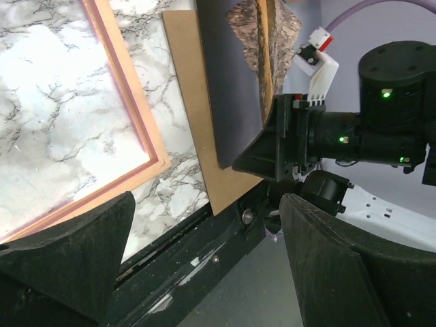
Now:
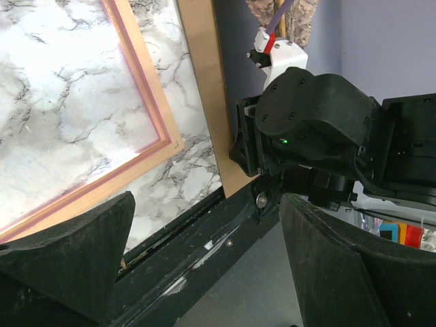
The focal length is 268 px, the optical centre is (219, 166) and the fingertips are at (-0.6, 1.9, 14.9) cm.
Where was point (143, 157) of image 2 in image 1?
[130, 174]
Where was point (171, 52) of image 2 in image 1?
[159, 74]
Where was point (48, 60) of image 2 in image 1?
[40, 82]
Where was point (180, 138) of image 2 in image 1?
[167, 156]
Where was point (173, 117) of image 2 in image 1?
[160, 136]
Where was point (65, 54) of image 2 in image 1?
[56, 77]
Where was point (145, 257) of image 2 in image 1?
[131, 275]
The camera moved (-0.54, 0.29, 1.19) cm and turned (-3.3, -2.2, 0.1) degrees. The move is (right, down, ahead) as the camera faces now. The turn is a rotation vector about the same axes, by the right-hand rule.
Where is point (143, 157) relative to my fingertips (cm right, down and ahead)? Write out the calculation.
Match in image 1: (130, 174)
Lens distortion: small
Corrected for the turn = (130, 174) rotated by (3.3, 2.2, -0.1) degrees = (141, 159)
Disparity in x = 141 − 143 = -2 px, too small to triangulate
Depth ≈ 31.4 cm
Right of the camera = (x − centre x) × depth ÷ focal length = (143 − 219) × 31.4 ÷ 268 = -8.9 cm
Down from the camera = (y − centre y) × depth ÷ focal length = (157 − 166) × 31.4 ÷ 268 = -1.1 cm
Offset = (right, down, depth) − fingertips = (-8.9, -1.1, 31.4) − (-0.6, 1.9, 14.9) = (-8.3, -3.0, 16.5) cm
Would closing now pinch that exact spot? no
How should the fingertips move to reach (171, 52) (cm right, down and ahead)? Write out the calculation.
Match in image 1: (159, 74)
Lens distortion: small
Corrected for the turn = (159, 74) rotated by (3.3, 2.2, -0.1) degrees = (168, 57)
Disparity in y = 57 − 52 = 5 px, too small to triangulate
Depth ≈ 33.1 cm
Right of the camera ≈ -6.0 cm
Down from the camera ≈ -14.3 cm
Offset = (right, down, depth) − fingertips = (-6.0, -14.3, 33.1) − (-0.6, 1.9, 14.9) = (-5.4, -16.2, 18.2) cm
Would closing now pinch that exact spot? no
